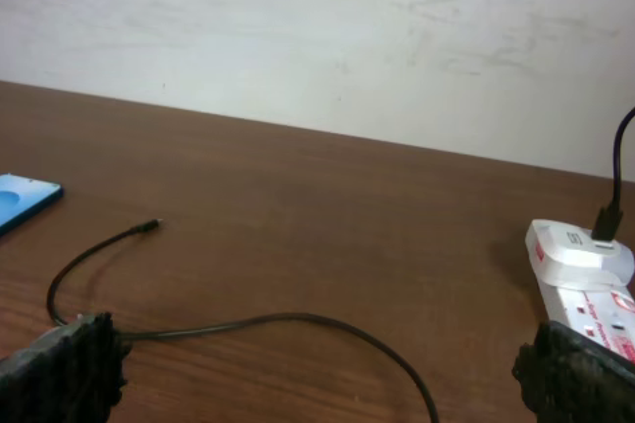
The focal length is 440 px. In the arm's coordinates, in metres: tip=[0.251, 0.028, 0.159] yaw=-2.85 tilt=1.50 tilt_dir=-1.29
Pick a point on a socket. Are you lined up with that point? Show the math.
Socket: at (599, 294)
Spot straight below the gripper: below the image
Error right in the image ≈ 0.222 m
Error up in the image ≈ 0.185 m
Image right, in the arm's axes = (cos(yaw), sin(yaw)) = (cos(-2.85), sin(-2.85)) = (-0.958, -0.287)
Image up, in the arm's axes = (-sin(yaw), cos(yaw)) = (0.287, -0.958)
Move = error right × image right + error up × image up = 0.222 × (-0.958, -0.287) + 0.185 × (0.287, -0.958) = (-0.160, -0.241) m
New position = tip + move = (0.251, 0.028) + (-0.160, -0.241) = (0.091, -0.213) m
Length of the move = √((-0.160)² + (-0.241)²) = 0.289 m
Lined up (within 0.02 m)? 0.289 ≥ 0.02, so no
